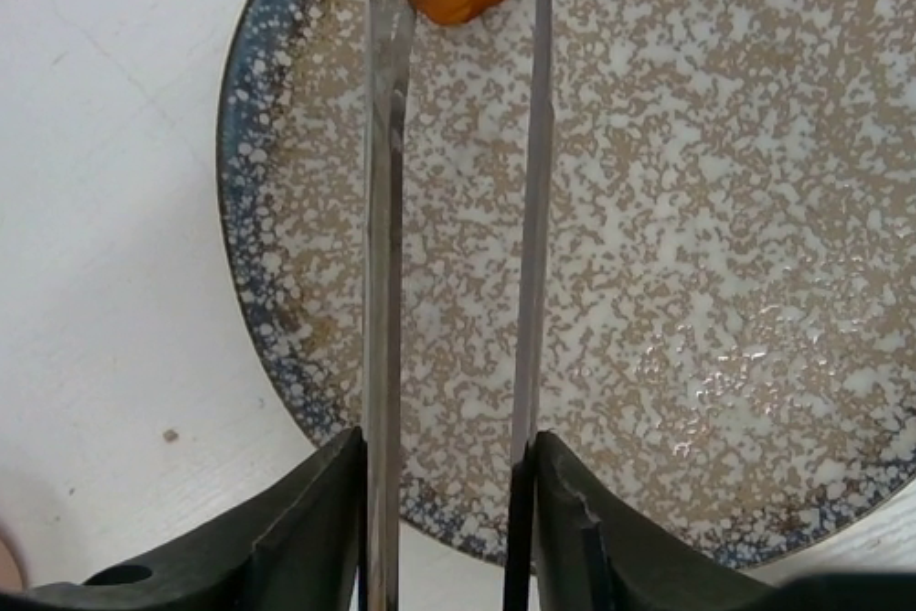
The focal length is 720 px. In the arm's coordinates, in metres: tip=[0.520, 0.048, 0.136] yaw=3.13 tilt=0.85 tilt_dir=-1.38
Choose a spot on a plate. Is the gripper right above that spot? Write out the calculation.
Plate: at (810, 213)
Spot straight below the gripper: (529, 400)
Error right in the image ≈ 0.090 m
Error up in the image ≈ 0.063 m
Image right, in the arm's axes = (cos(yaw), sin(yaw)) = (cos(3.13), sin(3.13)) = (-1.000, 0.012)
Image up, in the arm's axes = (-sin(yaw), cos(yaw)) = (-0.012, -1.000)
Move = error right × image right + error up × image up = 0.090 × (-1.000, 0.012) + 0.063 × (-0.012, -1.000) = (-0.091, -0.062) m
Goal = tip + move = (0.520, 0.048) + (-0.091, -0.062) = (0.429, -0.014) m
Distance to move = √((-0.091)² + (-0.062)²) = 0.110 m
Lined up (within 0.02 m)? 0.110 ≥ 0.02, so no
